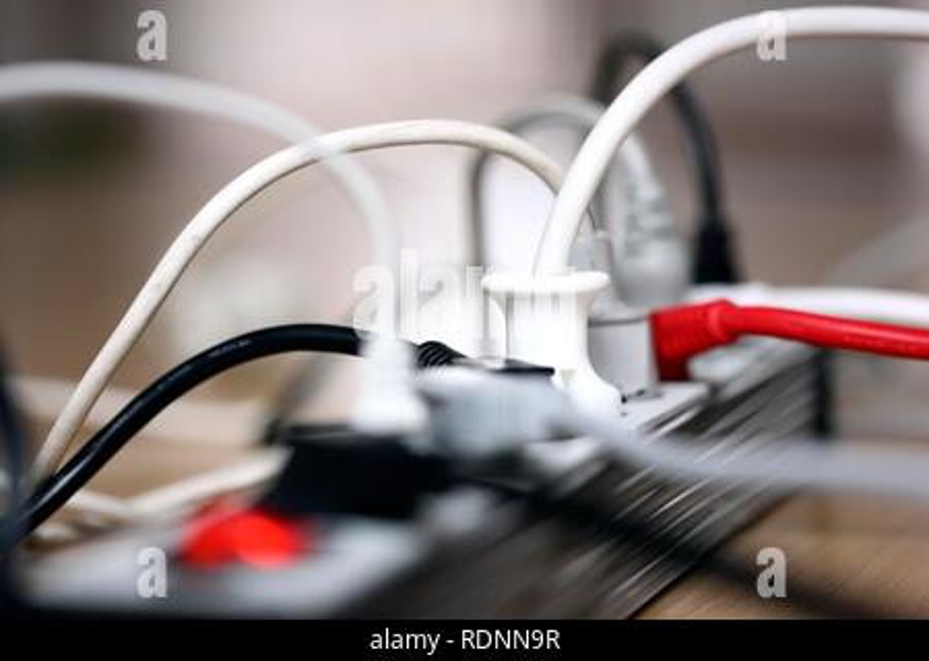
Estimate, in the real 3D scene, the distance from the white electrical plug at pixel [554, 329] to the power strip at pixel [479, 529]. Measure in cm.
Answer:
8.0 centimeters
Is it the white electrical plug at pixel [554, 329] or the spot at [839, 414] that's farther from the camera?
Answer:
The spot at [839, 414]
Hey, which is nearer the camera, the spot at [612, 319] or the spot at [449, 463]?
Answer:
The spot at [449, 463]
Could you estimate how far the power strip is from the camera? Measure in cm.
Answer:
47.3 centimeters
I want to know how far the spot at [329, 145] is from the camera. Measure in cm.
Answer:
54.4 centimeters
